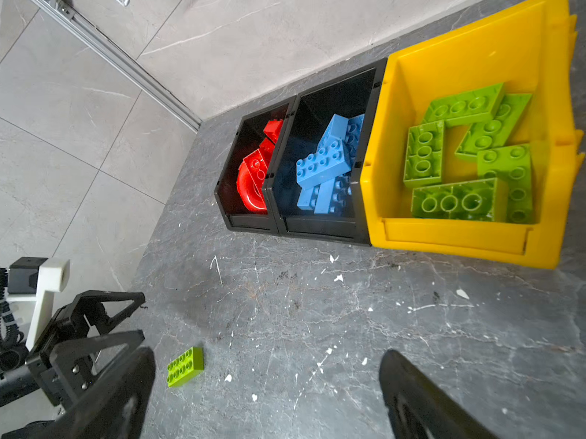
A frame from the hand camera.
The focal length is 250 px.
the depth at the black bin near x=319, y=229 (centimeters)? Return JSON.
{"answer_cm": 28.8}
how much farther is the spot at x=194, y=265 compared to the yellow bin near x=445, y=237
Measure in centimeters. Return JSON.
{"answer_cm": 26.8}
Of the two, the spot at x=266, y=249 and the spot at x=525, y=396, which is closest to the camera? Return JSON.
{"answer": "spot at x=525, y=396"}
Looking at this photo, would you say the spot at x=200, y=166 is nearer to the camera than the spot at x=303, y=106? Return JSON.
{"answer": false}
